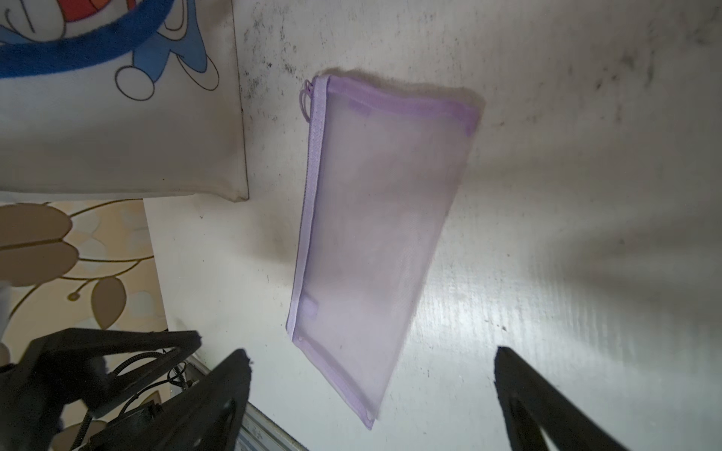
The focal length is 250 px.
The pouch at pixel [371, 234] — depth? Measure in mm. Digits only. 179
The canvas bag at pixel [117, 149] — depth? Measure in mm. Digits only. 207
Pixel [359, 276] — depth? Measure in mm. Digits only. 192
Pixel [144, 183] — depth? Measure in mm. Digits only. 223
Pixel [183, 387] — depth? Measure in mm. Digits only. 513
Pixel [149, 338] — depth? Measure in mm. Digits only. 203
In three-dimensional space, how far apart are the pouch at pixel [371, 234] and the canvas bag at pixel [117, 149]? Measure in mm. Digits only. 220
